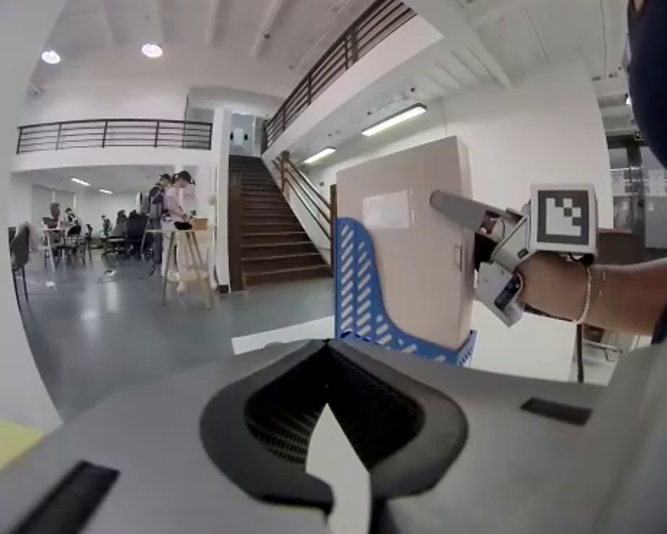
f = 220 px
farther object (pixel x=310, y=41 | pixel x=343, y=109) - pixel x=310, y=41
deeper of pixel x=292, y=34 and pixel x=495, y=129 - pixel x=292, y=34
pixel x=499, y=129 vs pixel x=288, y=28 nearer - pixel x=499, y=129
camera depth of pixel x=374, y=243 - 0.37 metres
